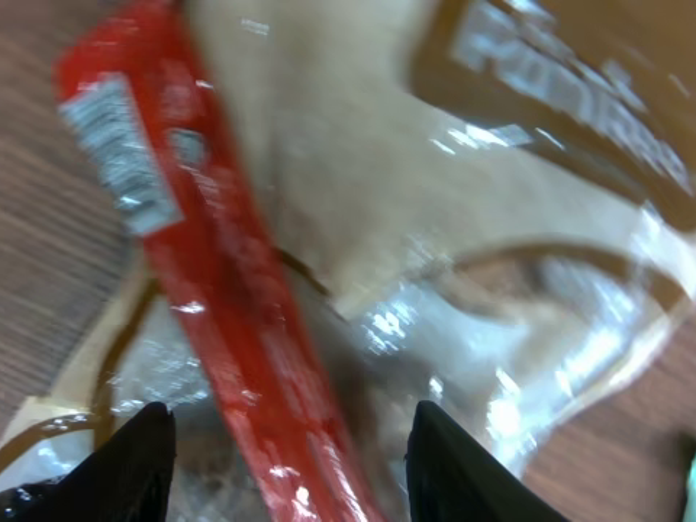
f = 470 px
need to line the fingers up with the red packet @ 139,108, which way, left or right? left
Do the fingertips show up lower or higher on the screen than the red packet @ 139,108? lower
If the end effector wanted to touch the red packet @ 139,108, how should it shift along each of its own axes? left: 2.8 centimeters / up: 5.8 centimeters / forward: 2.7 centimeters
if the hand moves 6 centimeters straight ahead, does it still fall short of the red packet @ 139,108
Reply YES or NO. NO
